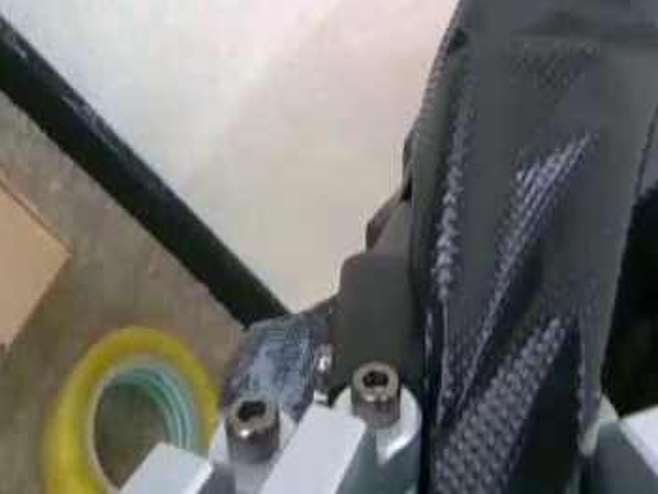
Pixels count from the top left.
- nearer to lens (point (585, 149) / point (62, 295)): Point (585, 149)
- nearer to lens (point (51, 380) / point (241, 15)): Point (241, 15)
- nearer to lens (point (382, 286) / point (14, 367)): Point (382, 286)
